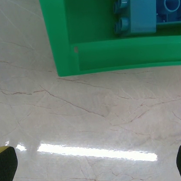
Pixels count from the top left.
What's the distance from my viewpoint to the green bin near (59, 39) in cm?
Approx. 9.3 cm.
What's the distance from my viewpoint to the surface at (89, 89) in cm?
Approx. 15.5 cm.
What's the distance from my viewpoint to the surface at (128, 30) in cm?
Approx. 12.1 cm.
What's the distance from my viewpoint to the surface at (59, 137) in cm?
Approx. 15.9 cm.
What's the distance from my viewpoint to the surface at (108, 137) in cm?
Approx. 16.5 cm.
